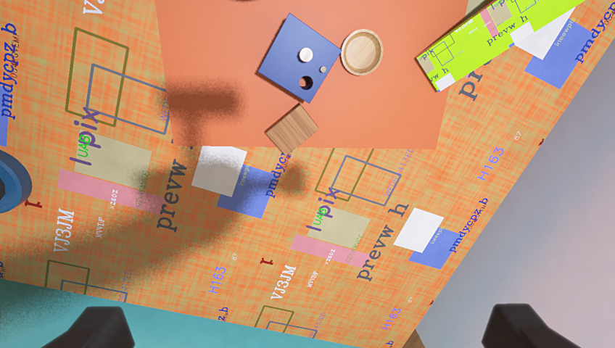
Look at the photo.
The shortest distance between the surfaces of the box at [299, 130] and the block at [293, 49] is 0.9 cm.
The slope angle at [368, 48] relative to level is 0°.
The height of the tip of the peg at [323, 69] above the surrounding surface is 0.8 cm.
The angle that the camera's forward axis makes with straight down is 23°.
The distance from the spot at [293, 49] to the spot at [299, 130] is 10.3 cm.
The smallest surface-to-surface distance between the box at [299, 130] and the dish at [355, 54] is 7.5 cm.
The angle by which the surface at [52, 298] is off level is 90°.
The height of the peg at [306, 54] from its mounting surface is 1.6 cm.
